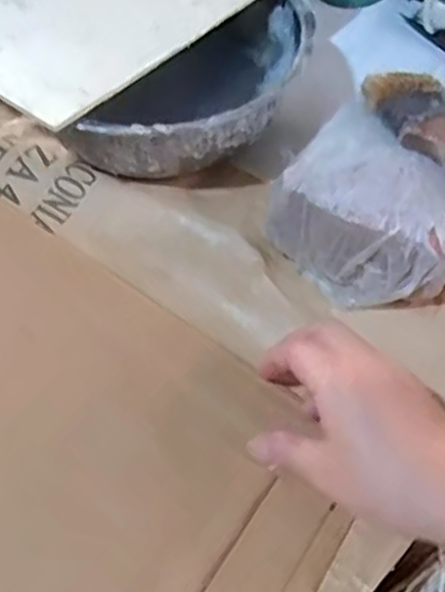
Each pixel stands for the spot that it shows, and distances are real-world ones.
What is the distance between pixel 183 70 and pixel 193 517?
0.300m

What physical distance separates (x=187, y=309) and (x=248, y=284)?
4.2 cm

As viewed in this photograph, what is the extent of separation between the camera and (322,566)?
1.182ft

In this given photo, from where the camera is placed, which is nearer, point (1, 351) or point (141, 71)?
point (1, 351)

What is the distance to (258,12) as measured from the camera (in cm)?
56.1

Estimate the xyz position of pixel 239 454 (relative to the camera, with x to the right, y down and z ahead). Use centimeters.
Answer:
(0.9, 8.4, 38.3)

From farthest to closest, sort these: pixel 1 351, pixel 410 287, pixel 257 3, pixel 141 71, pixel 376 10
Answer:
pixel 376 10 → pixel 257 3 → pixel 141 71 → pixel 410 287 → pixel 1 351

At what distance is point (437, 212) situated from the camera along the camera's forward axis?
0.426 meters

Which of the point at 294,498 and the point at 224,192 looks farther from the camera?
the point at 224,192

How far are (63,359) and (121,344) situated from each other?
33 mm

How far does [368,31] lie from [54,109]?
33.8 centimetres

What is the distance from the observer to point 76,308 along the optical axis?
0.395m

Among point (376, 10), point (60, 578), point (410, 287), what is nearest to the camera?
point (60, 578)

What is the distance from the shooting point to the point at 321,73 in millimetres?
608

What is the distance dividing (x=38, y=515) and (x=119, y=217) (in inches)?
8.60

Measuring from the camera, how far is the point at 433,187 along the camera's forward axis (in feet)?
1.445

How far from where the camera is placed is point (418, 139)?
0.449 metres

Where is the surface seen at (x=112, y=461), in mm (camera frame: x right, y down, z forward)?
(-58, 88, 376)

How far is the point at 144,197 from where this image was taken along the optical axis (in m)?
0.506

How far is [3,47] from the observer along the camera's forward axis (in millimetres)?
486

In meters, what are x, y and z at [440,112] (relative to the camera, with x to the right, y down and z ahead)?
(0.134, -0.113, 0.455)

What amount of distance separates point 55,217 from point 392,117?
236 mm
